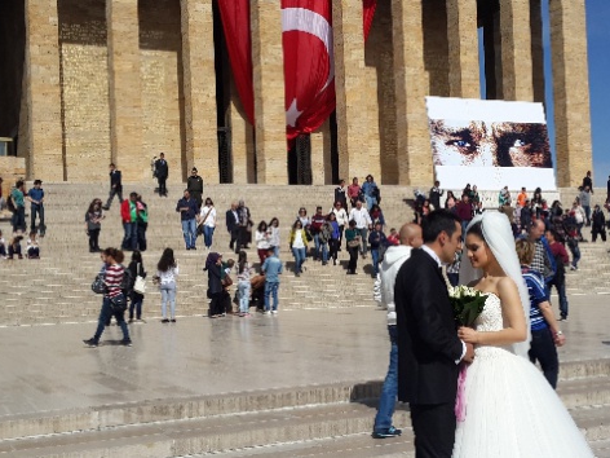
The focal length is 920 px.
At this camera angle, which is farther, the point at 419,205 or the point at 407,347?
the point at 419,205

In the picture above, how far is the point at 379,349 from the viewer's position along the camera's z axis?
956 centimetres

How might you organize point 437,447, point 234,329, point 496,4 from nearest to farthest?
point 437,447 → point 234,329 → point 496,4

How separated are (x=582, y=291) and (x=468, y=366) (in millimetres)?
15815

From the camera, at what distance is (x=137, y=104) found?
26844 mm

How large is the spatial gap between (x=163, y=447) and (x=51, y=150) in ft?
71.1

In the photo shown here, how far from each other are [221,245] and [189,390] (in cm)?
1339

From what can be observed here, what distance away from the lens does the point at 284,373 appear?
802cm

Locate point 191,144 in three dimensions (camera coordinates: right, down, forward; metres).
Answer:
(-3.42, -2.56, 27.98)

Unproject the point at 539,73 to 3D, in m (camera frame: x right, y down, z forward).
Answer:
(8.97, -5.96, 34.84)

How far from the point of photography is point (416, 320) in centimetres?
376

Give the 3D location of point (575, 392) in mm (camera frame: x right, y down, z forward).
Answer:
(2138, 1291, 7186)

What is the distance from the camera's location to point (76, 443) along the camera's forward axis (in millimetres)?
5927

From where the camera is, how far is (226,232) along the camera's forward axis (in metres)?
21.6

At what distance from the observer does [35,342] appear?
11755mm

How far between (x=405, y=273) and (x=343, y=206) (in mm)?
17152

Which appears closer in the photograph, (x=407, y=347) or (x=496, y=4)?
(x=407, y=347)

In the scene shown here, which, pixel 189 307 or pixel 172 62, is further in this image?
pixel 172 62

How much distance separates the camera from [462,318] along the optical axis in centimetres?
382

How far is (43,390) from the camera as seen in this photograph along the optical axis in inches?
295

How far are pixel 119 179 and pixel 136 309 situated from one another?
730cm

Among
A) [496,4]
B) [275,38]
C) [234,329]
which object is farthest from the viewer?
[496,4]

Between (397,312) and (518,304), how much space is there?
0.52m
